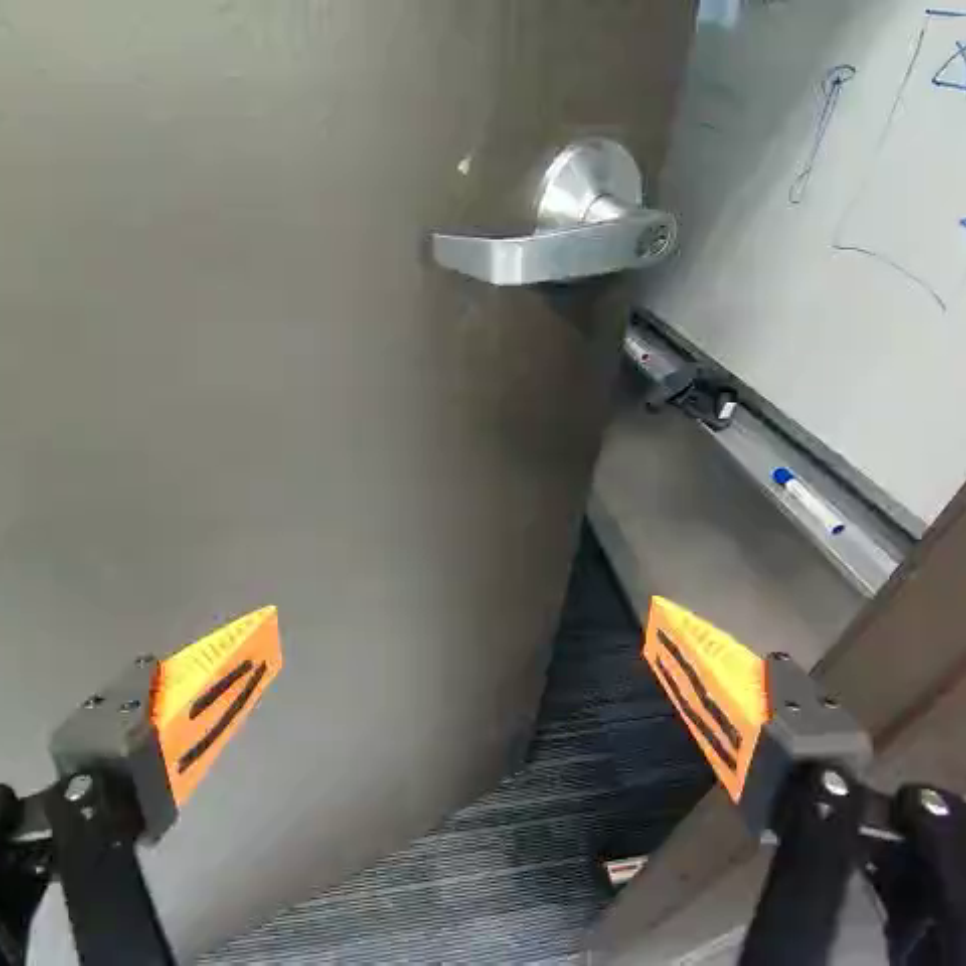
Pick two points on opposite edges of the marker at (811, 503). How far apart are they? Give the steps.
Physical size: about 11.5 cm
Opposite edges: (775, 469), (840, 530)
Apparent size = sqrt((840 - 775)^2 + (530 - 469)^2) = 89 px
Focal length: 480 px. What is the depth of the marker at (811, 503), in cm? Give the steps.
Depth = focal length * physical size / apparent size = 480 * 11.5 / 89 = 62.0 cm
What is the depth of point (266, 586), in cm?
37.6
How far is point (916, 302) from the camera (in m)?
0.498
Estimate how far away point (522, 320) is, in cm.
33.8
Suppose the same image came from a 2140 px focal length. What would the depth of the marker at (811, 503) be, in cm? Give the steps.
Depth = focal length * physical size / apparent size = 2140 * 11.5 / 89 = 276.5 cm
